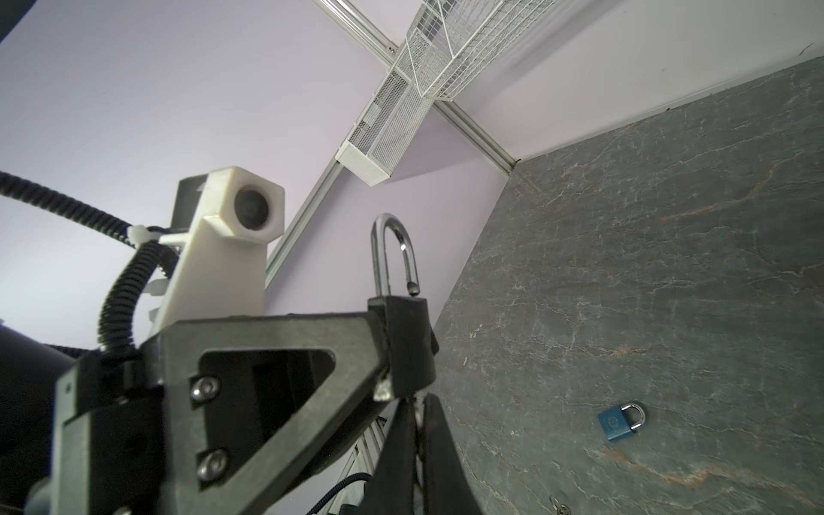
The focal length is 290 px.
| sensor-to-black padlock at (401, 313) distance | 3.7 inches |
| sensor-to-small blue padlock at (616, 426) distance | 11.5 inches |
